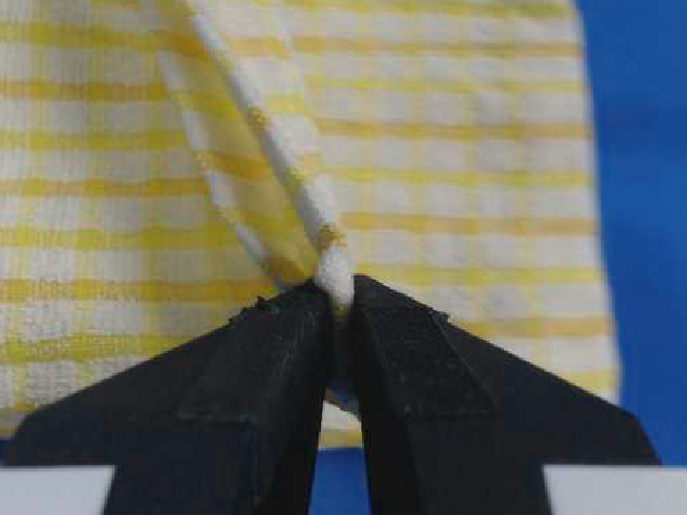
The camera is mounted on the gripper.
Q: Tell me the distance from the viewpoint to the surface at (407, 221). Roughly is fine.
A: 0.22 m
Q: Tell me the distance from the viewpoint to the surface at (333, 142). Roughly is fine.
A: 0.22 m
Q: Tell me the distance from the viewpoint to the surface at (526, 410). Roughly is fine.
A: 0.09 m
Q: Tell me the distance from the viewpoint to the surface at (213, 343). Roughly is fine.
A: 0.12 m
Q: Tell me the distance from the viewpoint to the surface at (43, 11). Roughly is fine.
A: 0.22 m
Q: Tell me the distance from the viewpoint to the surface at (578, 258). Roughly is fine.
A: 0.21 m
